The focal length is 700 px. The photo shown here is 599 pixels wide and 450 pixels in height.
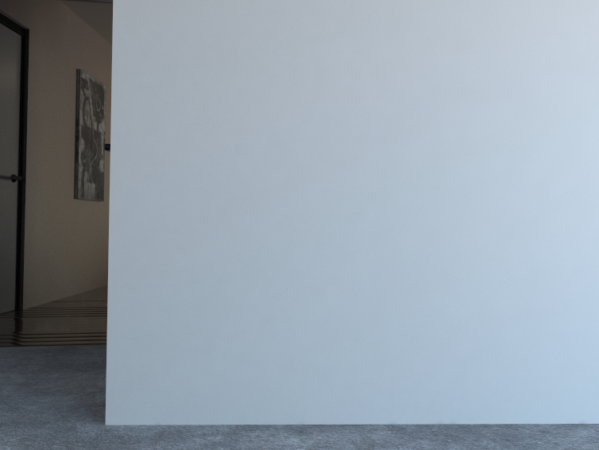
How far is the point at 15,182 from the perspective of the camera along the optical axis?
5.24 meters

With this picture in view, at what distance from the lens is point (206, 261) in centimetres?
229

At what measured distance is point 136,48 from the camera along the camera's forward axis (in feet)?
7.54

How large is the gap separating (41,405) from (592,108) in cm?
216

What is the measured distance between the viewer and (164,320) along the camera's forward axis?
2.29 m

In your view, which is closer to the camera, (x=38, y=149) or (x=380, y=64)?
(x=380, y=64)

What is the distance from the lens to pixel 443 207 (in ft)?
7.46

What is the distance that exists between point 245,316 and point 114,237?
0.49 metres

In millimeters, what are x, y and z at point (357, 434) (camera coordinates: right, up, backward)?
(180, -643, -2171)

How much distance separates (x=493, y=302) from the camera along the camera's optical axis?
2268 millimetres

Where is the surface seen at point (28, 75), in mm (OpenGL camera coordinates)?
(-2025, 1117, -5307)

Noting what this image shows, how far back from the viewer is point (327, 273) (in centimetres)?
228

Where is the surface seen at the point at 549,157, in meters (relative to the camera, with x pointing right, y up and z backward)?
(0.83, 0.22, -2.26)

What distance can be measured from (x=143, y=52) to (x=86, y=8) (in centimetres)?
424

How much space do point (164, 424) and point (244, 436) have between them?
0.29m

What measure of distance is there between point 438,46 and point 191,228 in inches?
39.7

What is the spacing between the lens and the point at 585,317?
226 cm

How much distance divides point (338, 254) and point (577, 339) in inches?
32.8

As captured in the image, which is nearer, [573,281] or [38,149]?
[573,281]

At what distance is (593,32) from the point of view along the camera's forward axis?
226 centimetres
